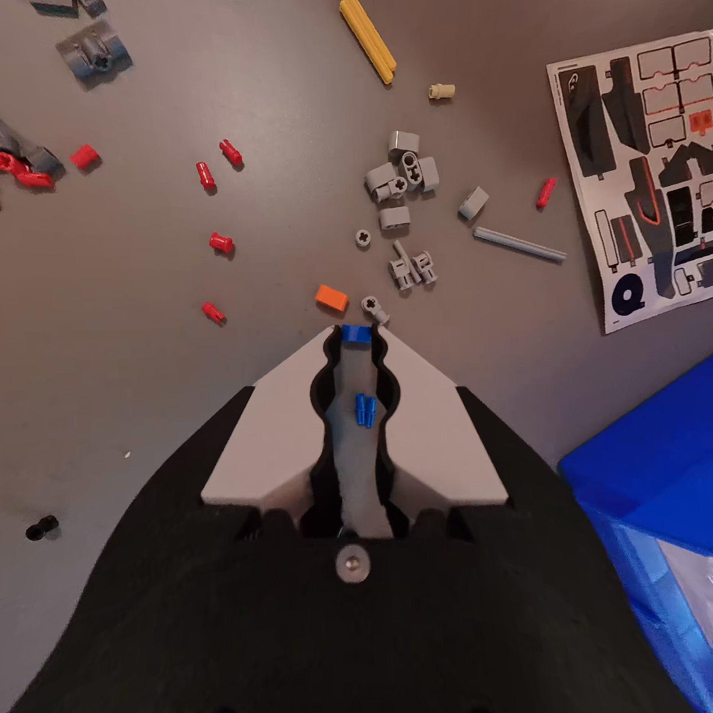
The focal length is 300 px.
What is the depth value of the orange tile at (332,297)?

14.8 centimetres

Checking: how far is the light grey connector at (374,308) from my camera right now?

15.1 centimetres

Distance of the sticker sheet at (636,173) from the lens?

17.2 centimetres

